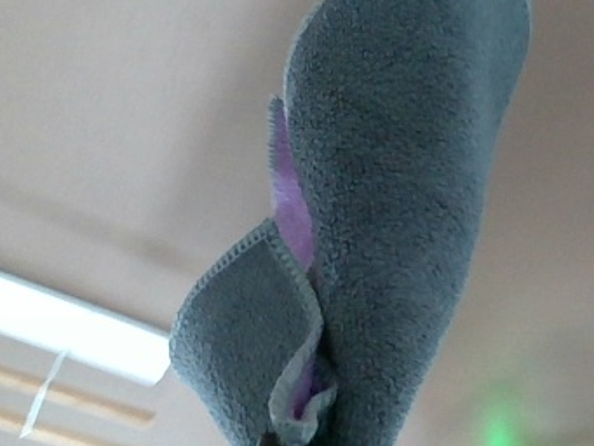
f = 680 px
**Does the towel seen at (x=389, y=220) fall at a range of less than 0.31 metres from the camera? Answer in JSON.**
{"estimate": true}

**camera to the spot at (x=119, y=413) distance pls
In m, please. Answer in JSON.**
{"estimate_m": 0.967}

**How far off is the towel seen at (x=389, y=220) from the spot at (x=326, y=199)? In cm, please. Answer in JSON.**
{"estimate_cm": 1.7}

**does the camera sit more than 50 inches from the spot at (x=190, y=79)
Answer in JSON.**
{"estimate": false}

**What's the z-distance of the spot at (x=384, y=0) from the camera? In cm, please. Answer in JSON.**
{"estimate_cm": 18.9}

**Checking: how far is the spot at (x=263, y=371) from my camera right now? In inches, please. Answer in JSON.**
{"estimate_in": 6.4}

